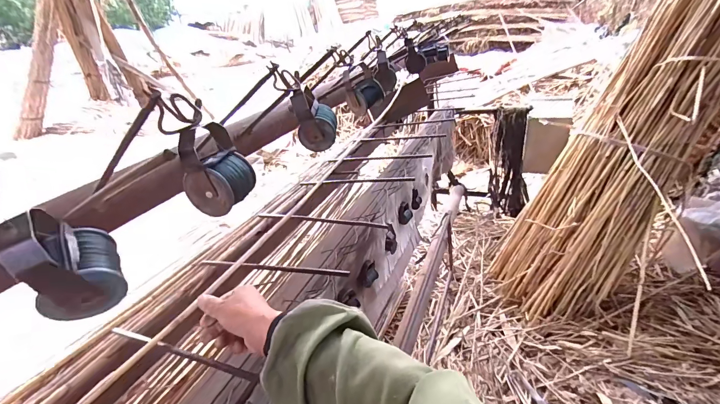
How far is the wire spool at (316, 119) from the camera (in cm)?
43.3
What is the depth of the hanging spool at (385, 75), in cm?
67.0
